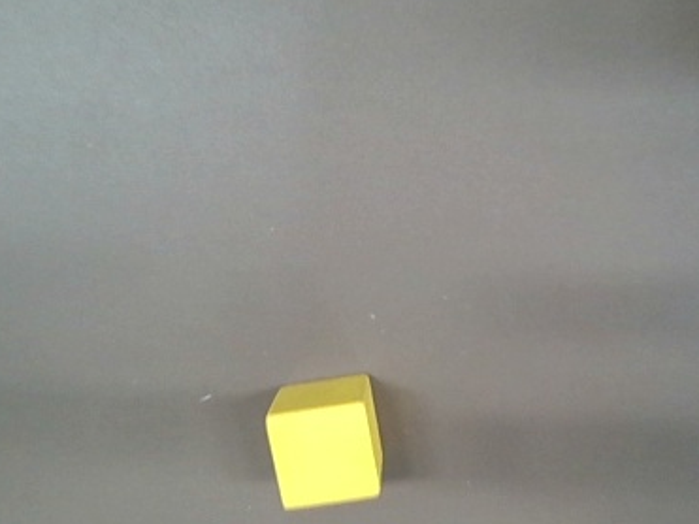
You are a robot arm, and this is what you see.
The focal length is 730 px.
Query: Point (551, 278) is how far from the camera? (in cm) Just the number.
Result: 37.9
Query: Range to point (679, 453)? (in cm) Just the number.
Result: 38.5
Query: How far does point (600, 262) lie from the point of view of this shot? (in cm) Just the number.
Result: 37.6
